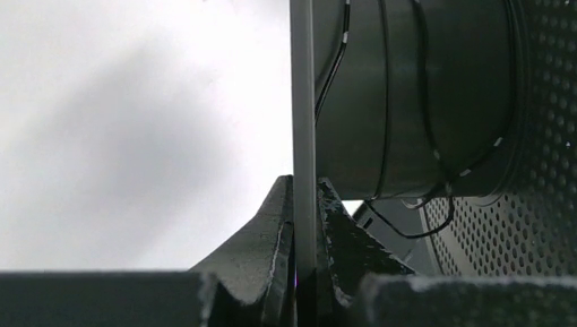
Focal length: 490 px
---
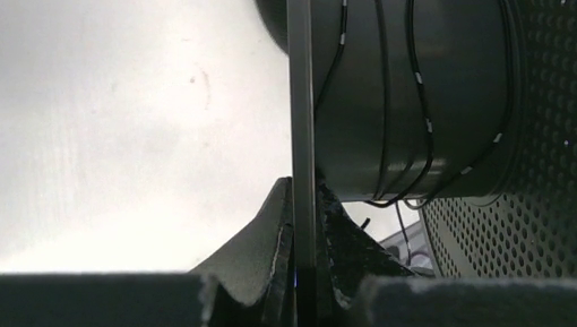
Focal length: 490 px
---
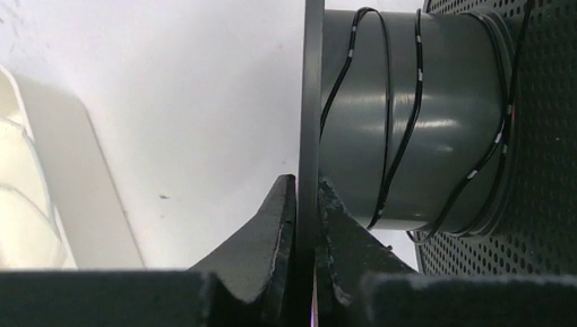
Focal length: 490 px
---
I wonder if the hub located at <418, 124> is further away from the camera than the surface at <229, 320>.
Yes.
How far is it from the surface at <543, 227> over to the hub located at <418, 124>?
About 4.6 centimetres.
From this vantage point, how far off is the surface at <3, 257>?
About 36.6 centimetres.
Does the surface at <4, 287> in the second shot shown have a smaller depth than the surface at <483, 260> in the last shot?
Yes.
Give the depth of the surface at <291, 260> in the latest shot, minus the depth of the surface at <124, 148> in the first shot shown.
-29.4 centimetres.
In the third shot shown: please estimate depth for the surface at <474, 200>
About 15.6 centimetres.
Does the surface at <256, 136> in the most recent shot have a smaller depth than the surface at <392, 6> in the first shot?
No.
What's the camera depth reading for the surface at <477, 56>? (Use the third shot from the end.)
About 14.4 centimetres.
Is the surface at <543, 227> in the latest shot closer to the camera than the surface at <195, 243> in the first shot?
Yes.
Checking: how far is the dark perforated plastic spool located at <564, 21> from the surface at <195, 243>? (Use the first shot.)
About 32.9 centimetres.
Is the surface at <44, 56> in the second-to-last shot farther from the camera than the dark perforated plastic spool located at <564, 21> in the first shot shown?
Yes.
